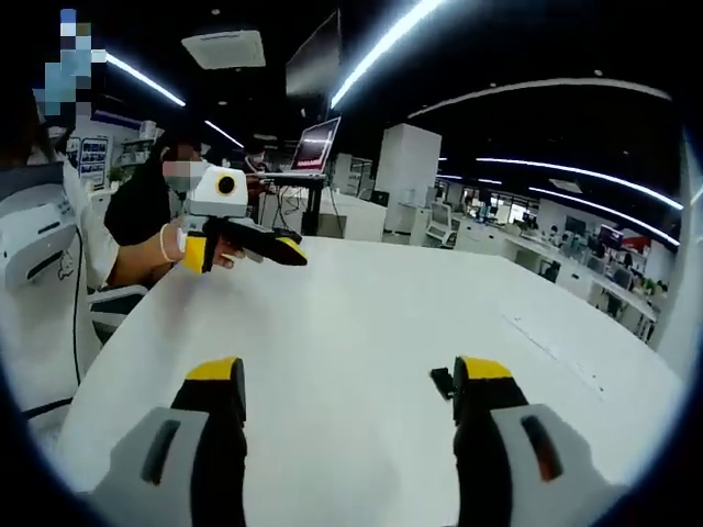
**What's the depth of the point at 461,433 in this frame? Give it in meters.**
approximately 0.066 m

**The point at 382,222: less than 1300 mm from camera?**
no

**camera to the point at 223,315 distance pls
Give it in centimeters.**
approximately 24.2 cm

